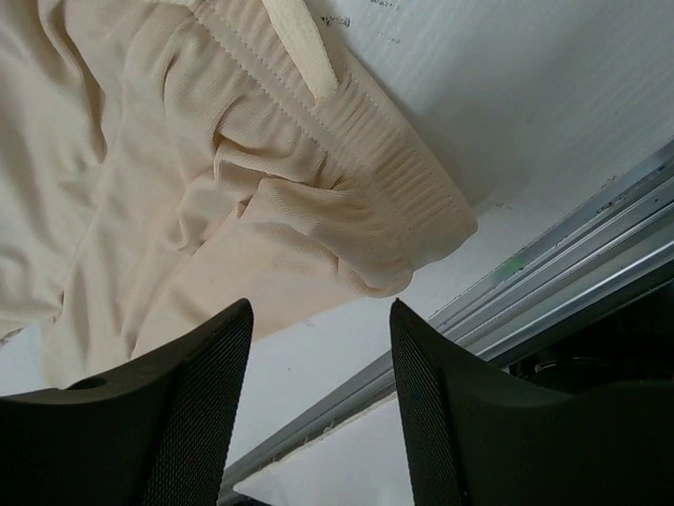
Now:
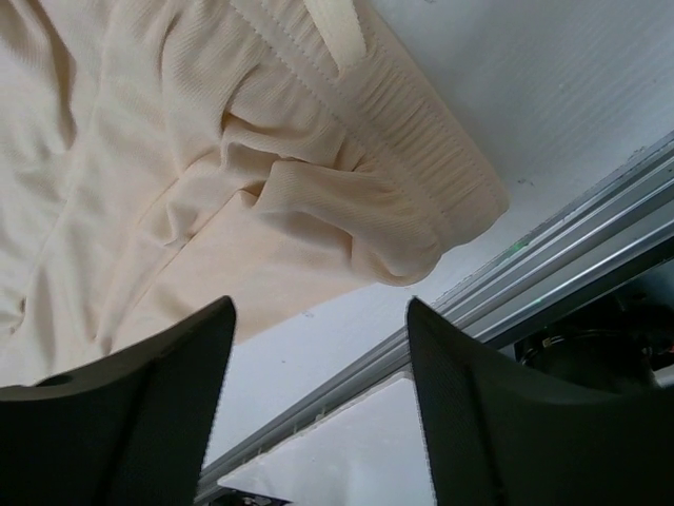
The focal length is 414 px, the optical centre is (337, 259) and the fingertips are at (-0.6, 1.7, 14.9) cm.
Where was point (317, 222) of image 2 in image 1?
[298, 234]
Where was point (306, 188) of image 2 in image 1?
[288, 203]
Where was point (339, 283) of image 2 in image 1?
[332, 293]
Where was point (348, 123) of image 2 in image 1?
[326, 147]
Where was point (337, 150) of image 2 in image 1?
[316, 170]
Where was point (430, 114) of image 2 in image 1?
[401, 140]
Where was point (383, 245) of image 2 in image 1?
[356, 257]
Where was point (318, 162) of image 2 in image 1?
[299, 180]
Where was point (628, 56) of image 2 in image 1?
[587, 89]
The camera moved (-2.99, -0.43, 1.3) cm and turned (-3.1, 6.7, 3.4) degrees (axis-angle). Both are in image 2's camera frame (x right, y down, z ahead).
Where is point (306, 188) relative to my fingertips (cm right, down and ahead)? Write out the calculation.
Same point in image 1: (288, 203)
Lens distortion: small
Corrected for the turn = (288, 203) rotated by (3.1, -6.7, -3.4) degrees = (233, 183)
Disparity in x = 233 - 306 = -73 px
Pixels from centre = 233 - 337 = -104 px
Depth = (focal length · move right - pixels from centre · move ahead) / disparity = (414 · (-2.99) - (-104) · 1.3) / (-73) = (-1237.86 - (-135.2)) / (-73) = -1102.66 / (-73) = 15.1 cm
Right of the camera = (x - centre x) · depth / focal length = (306 - 337) · 15.1 / 414 = -1.1 cm
Down from the camera = (y - centre y) · depth / focal length = (188 - 259) · 15.1 / 414 = -2.6 cm
Offset = (right, down, depth) - fingertips = (-1.1, -2.6, 15.1) - (-0.6, 1.7, 14.9) = (-0.5, -4.3, 0.2) cm
Would closing now pinch that exact spot? no
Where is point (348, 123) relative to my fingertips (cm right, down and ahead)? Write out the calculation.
Same point in image 1: (326, 147)
Lens distortion: small
Corrected for the turn = (326, 147) rotated by (3.1, -6.7, -3.4) degrees = (269, 124)
Disparity in x = 269 - 348 = -79 px
Pixels from centre = 269 - 337 = -68 px
Depth = (focal length · move right - pixels from centre · move ahead) / disparity = (414 · (-2.99) - (-68) · 1.3) / (-79) = (-1237.86 - (-88.4)) / (-79) = -1149.46 / (-79) = 14.6 cm
Right of the camera = (x - centre x) · depth / focal length = (348 - 337) · 14.6 / 414 = 0.4 cm
Down from the camera = (y - centre y) · depth / focal length = (123 - 259) · 14.6 / 414 = -4.8 cm
Offset = (right, down, depth) - fingertips = (0.4, -4.8, 14.6) - (-0.6, 1.7, 14.9) = (1.0, -6.5, -0.3) cm
Would closing now pinch that exact spot? no
